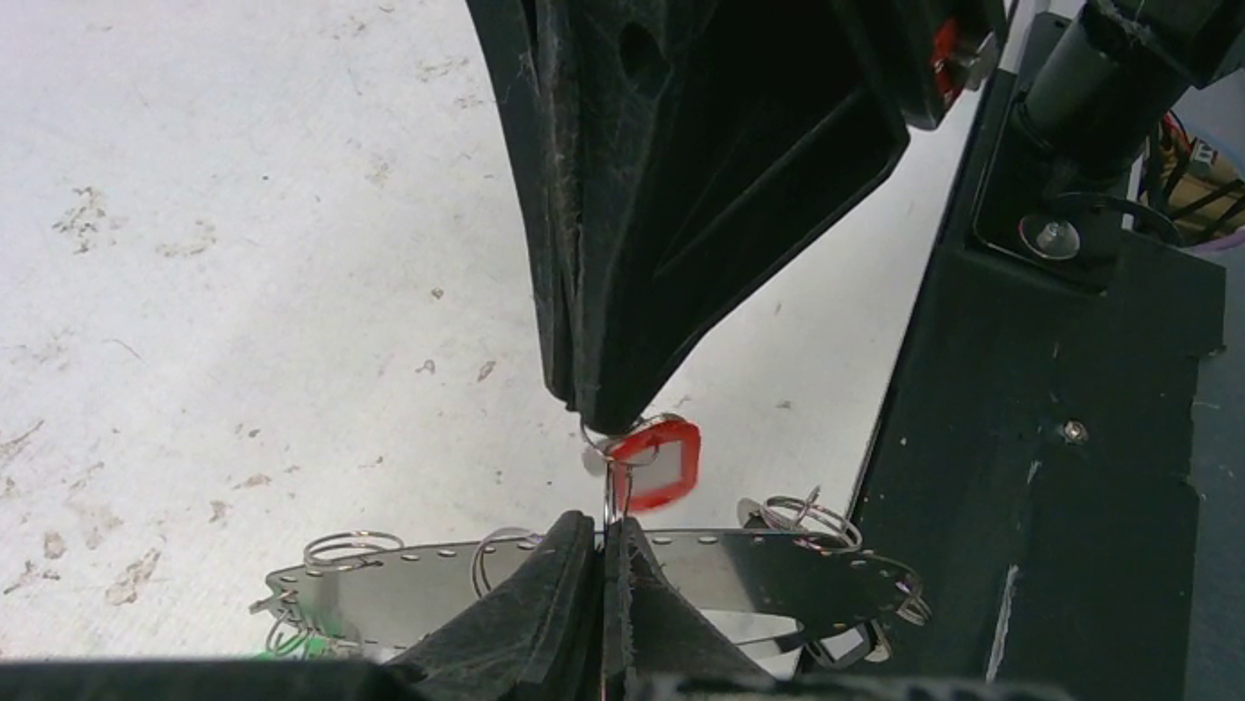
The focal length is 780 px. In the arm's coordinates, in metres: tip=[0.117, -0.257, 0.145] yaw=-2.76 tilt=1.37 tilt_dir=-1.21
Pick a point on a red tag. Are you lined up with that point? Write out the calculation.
Red tag: pixel (653, 457)
Where the gripper would land, going straight down: (575, 674)
Error right in the image ≈ 0.011 m
Error up in the image ≈ 0.019 m
Image right, in the arm's axes = (cos(yaw), sin(yaw)) = (cos(-2.76), sin(-2.76)) = (-0.928, -0.372)
Image up, in the arm's axes = (-sin(yaw), cos(yaw)) = (0.372, -0.928)
Move = error right × image right + error up × image up = 0.011 × (-0.928, -0.372) + 0.019 × (0.372, -0.928) = (-0.003, -0.022) m
Target = tip + move = (0.117, -0.257) + (-0.003, -0.022) = (0.114, -0.279) m
Length of the move = √((-0.003)² + (-0.022)²) = 0.022 m
Lined up (within 0.02 m)? 0.022 ≥ 0.02, so no
